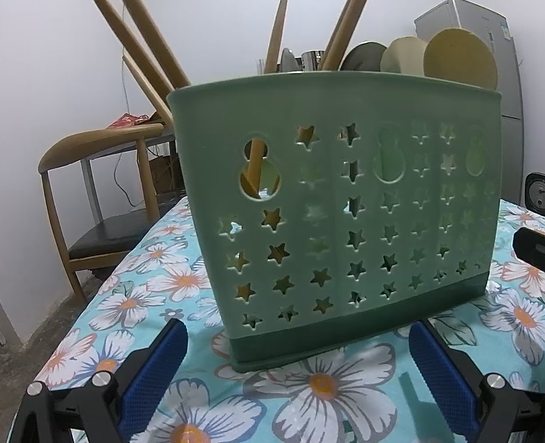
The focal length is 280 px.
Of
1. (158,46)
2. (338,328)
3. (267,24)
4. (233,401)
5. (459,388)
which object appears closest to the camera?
(459,388)

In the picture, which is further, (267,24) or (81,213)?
(267,24)

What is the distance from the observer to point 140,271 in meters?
0.249

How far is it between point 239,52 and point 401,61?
85.39 inches

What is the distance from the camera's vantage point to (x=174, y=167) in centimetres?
166.1

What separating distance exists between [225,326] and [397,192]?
0.345ft

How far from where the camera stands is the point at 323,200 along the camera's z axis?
0.115 m

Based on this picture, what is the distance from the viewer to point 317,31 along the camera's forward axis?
1804 mm

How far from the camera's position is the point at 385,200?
0.118m

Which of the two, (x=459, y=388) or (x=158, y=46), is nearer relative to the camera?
(x=459, y=388)

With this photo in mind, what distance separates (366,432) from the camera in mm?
79

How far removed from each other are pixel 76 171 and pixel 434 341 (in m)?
2.108

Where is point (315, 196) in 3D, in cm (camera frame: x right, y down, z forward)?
(1.8, -1.0, 11.4)

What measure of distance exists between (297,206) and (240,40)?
228.6cm

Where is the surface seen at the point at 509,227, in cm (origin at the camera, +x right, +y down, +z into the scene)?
(27.2, -0.1, 23.0)

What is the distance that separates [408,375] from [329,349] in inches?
1.74

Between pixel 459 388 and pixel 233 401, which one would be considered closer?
pixel 459 388

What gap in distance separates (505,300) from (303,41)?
2.270m

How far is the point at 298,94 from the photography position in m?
0.100

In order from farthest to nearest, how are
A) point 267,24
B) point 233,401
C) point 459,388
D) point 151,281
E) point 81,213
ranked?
point 267,24 > point 81,213 > point 151,281 > point 233,401 > point 459,388

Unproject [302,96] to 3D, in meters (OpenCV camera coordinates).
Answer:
(0.011, -0.050, 0.101)

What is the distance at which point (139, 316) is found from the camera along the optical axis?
7.02 inches

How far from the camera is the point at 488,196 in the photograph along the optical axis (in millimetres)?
124
